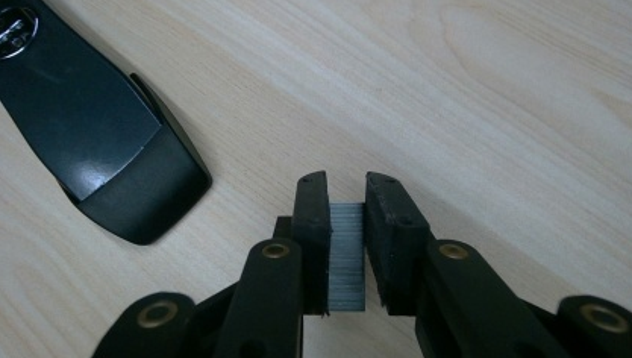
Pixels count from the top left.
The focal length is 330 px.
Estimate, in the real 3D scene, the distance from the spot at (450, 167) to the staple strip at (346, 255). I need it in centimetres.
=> 6.0
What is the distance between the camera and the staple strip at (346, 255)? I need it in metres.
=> 0.095
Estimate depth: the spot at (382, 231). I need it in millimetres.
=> 79
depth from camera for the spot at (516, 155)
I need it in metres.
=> 0.126
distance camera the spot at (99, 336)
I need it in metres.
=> 0.128
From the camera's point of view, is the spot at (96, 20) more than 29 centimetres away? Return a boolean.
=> false
